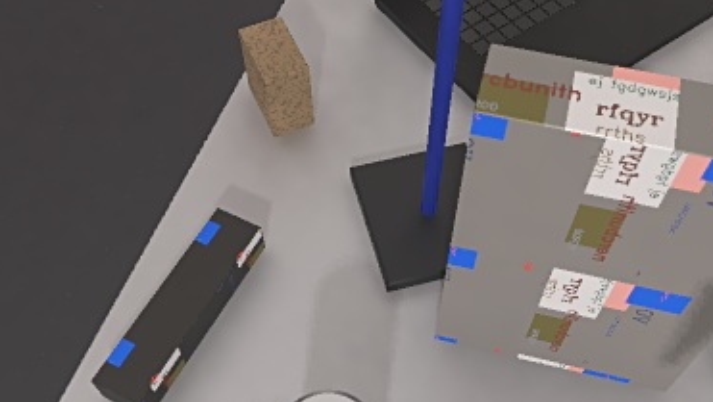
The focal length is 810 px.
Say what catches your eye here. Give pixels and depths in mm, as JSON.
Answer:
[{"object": "box", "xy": [179, 314], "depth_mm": 642}]

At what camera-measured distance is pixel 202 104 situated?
177.4 centimetres

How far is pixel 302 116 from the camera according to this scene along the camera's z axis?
2.558 feet

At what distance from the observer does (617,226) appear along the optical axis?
476 millimetres

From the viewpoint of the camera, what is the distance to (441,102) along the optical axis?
0.594 metres

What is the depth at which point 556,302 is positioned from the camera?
56.6 centimetres

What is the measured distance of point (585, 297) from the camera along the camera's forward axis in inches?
21.63

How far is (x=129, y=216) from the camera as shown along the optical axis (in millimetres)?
1613

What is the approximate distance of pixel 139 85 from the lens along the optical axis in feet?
5.929
